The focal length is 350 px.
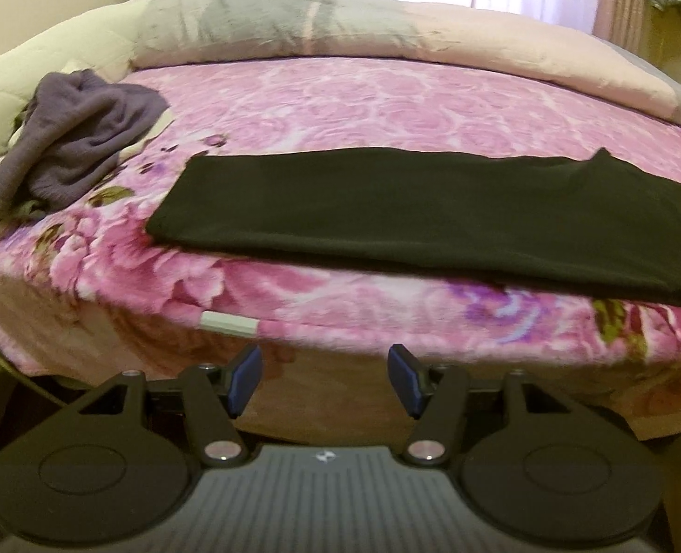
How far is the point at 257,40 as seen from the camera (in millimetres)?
712

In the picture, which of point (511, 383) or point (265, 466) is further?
point (511, 383)

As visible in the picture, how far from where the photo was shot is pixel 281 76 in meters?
0.622

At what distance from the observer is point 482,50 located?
0.661m

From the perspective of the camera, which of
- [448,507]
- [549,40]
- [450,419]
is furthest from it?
[549,40]

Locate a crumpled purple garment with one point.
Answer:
(75, 133)

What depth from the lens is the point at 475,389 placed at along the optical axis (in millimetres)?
85

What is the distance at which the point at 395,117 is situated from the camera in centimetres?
49.1

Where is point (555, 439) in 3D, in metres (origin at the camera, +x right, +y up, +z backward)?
(0.046, -0.035, -0.057)

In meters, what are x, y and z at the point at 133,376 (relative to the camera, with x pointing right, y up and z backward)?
(-0.059, -0.030, -0.085)

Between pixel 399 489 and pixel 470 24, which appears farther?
pixel 470 24

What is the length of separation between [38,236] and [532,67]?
1002 mm

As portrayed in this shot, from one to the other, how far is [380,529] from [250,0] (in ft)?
3.517

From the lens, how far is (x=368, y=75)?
628 mm

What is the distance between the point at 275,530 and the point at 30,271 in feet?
1.183

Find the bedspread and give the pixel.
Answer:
(355, 110)

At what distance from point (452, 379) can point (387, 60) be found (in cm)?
82.7

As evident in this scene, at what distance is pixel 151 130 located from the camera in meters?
0.434

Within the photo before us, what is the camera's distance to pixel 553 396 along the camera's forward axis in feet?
0.248
